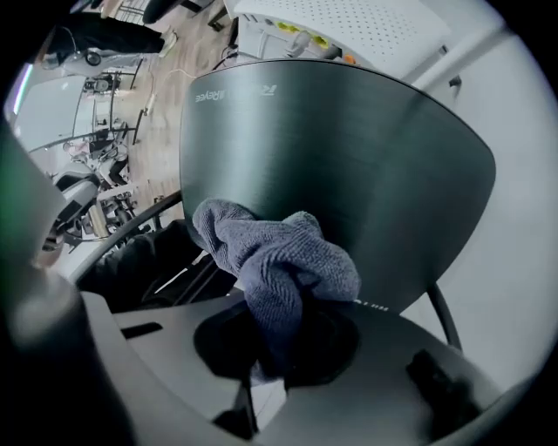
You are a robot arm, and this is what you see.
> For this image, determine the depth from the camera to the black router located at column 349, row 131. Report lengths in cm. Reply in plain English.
In camera coordinates, the black router located at column 349, row 131 has a depth of 5.7 centimeters.
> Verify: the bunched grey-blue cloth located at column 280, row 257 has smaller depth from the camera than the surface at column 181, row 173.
Yes
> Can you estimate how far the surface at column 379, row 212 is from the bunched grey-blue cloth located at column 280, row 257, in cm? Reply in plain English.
The surface at column 379, row 212 lies at a distance from the bunched grey-blue cloth located at column 280, row 257 of about 6.4 centimeters.
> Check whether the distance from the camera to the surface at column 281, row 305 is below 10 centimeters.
Yes
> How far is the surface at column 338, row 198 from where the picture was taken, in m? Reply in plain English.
The camera is separated from the surface at column 338, row 198 by 0.072 meters.
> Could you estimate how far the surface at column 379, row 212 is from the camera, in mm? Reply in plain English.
From the viewpoint of this photo, the surface at column 379, row 212 is 67 millimeters away.
